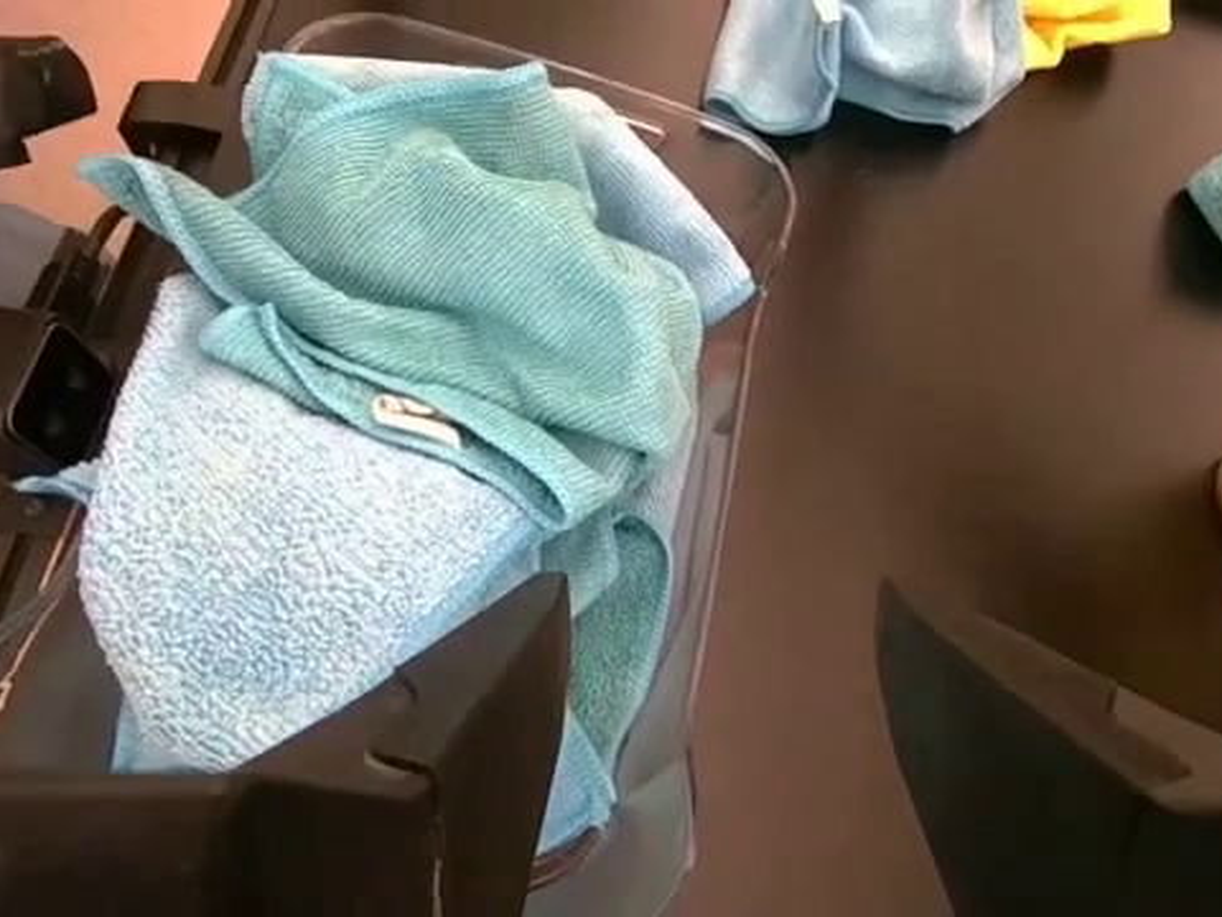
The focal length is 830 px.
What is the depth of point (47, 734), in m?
0.269
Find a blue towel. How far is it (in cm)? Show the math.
Position in the image: (492, 393)
Edges: (129, 377), (679, 485)
Size in pixels = √((679 - 129)² + (485 - 377)²) = 561 px
Real size ≈ 16.3 cm
Depth = focal length × real size / size in pixels = 830 × 16.3 / 561 = 24.1 cm
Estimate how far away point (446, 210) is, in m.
0.221
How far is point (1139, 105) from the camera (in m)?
0.498
